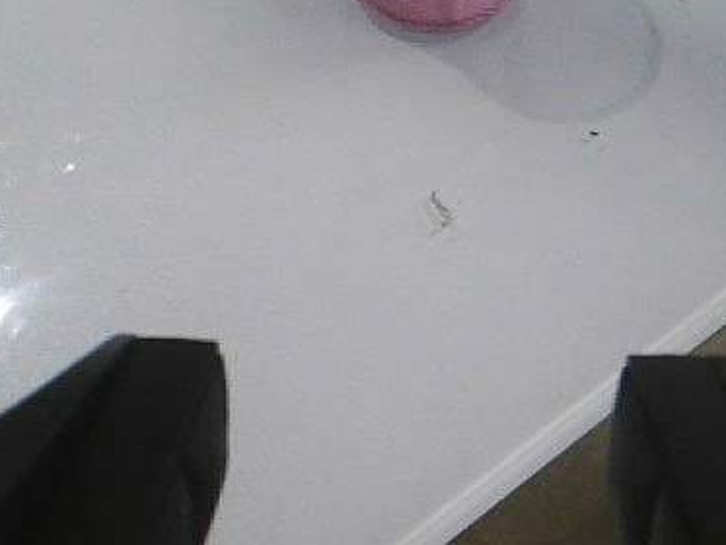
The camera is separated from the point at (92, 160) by 401mm.
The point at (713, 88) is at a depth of 406mm.
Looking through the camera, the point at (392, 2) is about 415mm away.
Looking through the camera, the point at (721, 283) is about 366mm away.
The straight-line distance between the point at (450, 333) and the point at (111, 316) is 128mm.
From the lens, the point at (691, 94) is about 405mm away.
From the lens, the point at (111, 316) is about 371mm away.
